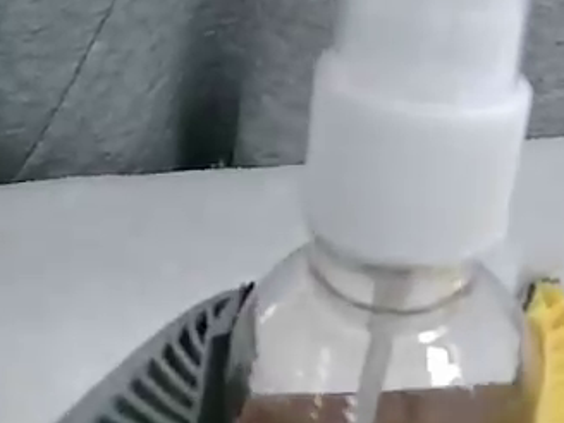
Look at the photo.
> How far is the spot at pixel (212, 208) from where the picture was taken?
11.5in
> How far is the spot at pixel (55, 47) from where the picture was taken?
10.7in
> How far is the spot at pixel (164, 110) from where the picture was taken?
11.5in
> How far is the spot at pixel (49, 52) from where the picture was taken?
10.8in
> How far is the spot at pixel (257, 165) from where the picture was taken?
12.3in
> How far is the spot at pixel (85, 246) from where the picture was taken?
10.9in
